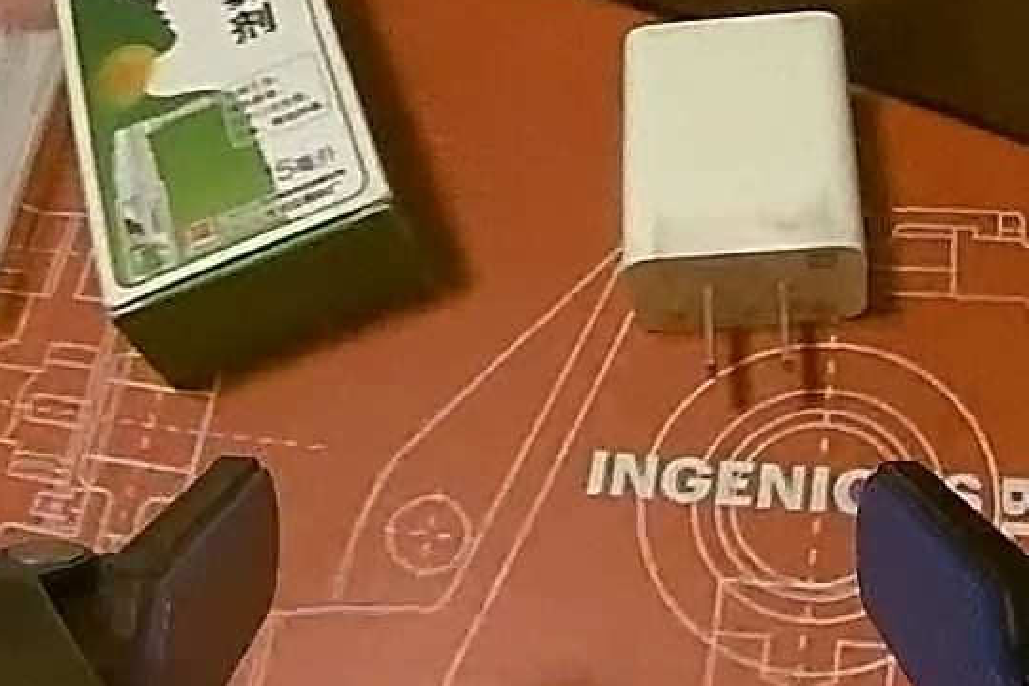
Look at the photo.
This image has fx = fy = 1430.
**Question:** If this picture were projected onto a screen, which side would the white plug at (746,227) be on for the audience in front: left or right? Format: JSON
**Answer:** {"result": "right"}

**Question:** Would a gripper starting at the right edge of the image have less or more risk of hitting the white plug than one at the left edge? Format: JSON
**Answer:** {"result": "more"}

